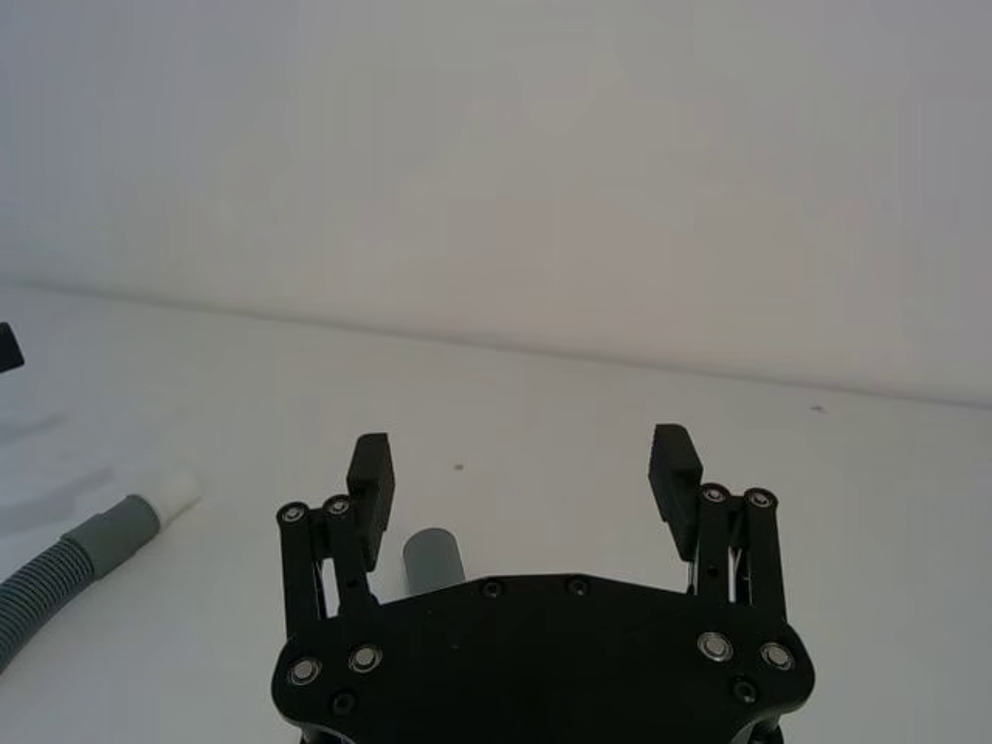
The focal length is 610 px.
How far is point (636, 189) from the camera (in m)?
0.40
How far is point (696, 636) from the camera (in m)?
0.10
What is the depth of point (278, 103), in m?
0.44
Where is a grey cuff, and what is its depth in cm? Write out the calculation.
Position in the image: (117, 535)
Opposite edges: (100, 513), (131, 556)
Size in the image = √((131 − 100)² + (556 − 513)²) = 53 px
Physical size ≈ 2.7 cm
Depth = focal length × physical size ÷ size in the image = 610 × 2.7 ÷ 53 = 31.1 cm
